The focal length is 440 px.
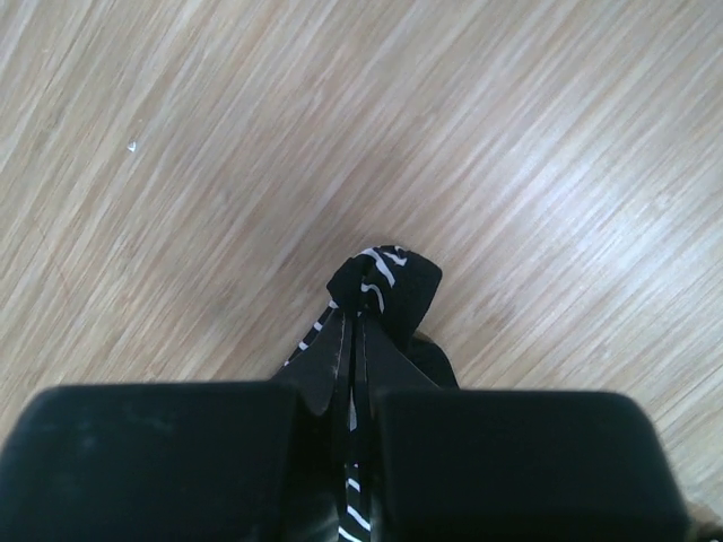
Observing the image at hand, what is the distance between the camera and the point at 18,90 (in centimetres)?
16.3

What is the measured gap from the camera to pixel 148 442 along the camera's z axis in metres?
0.032

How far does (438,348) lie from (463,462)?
12.4 centimetres

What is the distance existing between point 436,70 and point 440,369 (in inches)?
3.87

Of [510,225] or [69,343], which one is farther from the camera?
[69,343]

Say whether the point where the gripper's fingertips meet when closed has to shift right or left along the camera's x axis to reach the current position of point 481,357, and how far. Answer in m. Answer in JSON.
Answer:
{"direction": "right", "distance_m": 0.044}

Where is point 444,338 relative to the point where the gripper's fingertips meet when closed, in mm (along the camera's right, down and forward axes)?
(31, 6, 4)

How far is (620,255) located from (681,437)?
6.6 cm

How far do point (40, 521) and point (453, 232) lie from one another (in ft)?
0.433

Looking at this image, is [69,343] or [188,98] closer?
[188,98]

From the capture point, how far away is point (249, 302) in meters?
0.163

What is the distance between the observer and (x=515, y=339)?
0.150 m

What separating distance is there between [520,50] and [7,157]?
0.621ft

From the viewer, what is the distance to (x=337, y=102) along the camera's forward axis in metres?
0.146

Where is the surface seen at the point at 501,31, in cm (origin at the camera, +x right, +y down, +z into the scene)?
(4.2, -7.3, 13.4)

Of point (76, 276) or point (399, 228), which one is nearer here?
point (399, 228)

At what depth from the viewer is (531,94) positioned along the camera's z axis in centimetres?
13.6

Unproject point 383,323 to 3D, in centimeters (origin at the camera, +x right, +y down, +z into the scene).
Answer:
(0.7, 1.7, 14.4)

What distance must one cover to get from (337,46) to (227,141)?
0.160ft

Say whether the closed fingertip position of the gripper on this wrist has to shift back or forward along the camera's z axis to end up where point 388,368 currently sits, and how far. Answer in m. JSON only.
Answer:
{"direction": "back", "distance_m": 0.055}

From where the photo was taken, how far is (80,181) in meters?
0.165

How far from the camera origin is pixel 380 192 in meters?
0.149

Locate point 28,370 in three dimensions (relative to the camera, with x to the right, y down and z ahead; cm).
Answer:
(-14.0, 4.2, 18.3)

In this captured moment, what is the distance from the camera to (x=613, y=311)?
0.471ft

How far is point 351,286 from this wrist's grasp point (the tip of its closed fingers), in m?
0.013
